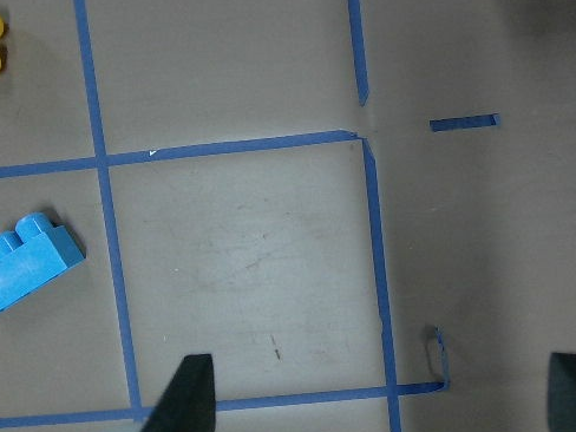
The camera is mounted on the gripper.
[request] Compared with the jaws, is the blue block on the left or the right? Reply in plain English.
[reply] The blue block? left.
[request] How far should I advance the hand so its fingertips are level with the blue block? Round it. Reply in plain English.
[reply] 0.30 m.
